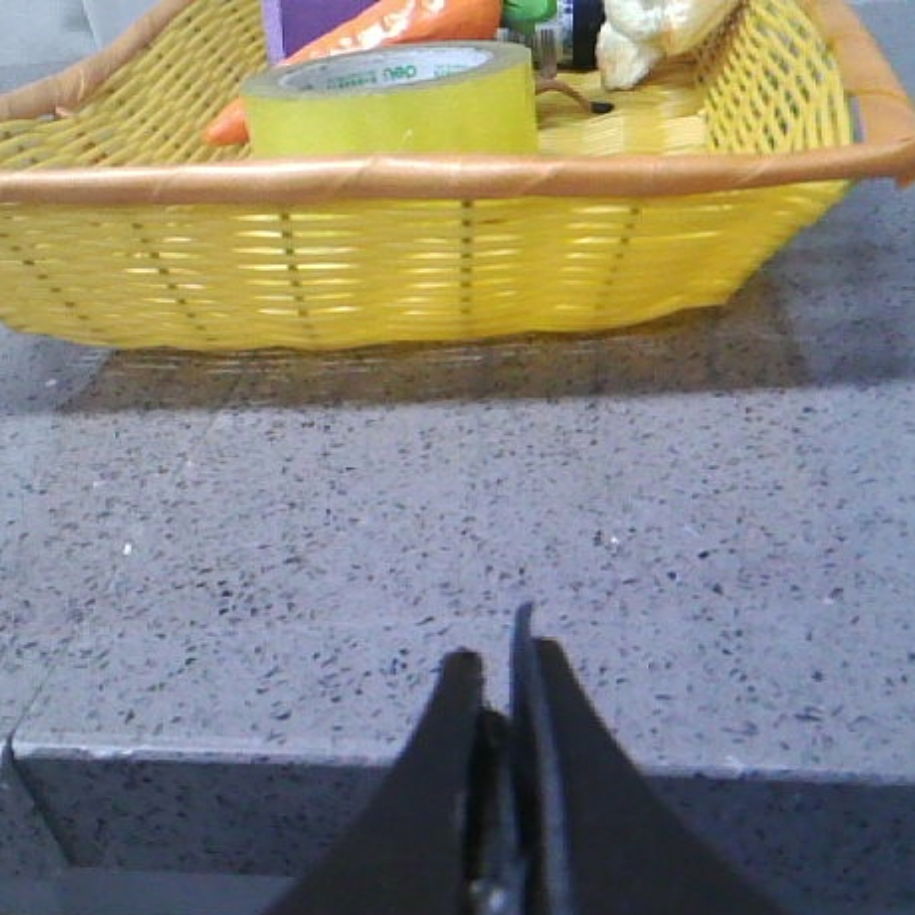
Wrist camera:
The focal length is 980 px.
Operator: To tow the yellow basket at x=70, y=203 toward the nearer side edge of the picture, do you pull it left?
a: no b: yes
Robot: b
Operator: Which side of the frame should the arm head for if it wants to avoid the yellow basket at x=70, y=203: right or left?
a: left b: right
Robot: b
